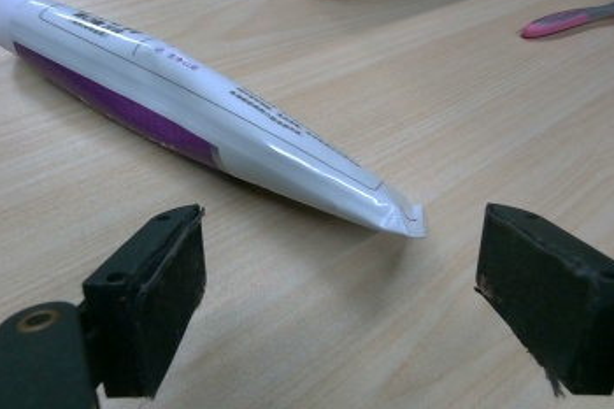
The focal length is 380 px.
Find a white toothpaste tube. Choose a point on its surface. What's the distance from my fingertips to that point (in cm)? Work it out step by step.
Where the fingertips would meet: at (344, 223), depth ≈ 11.4 cm
White toothpaste tube: at (116, 67), depth ≈ 14.6 cm
Forward = object depth - fingertip depth = 14.6 - 11.4 = 3.2 cm
Right of the fingertips ≈ -8.5 cm
Down from the fingertips ≈ -5.8 cm
Distance = √(forward² + right² + down²) = √(3.2² + (-8.5)² + (-5.8)²) = 10.8 cm
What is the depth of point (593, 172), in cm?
17.9
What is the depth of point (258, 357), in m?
0.117
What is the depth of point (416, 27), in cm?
23.1
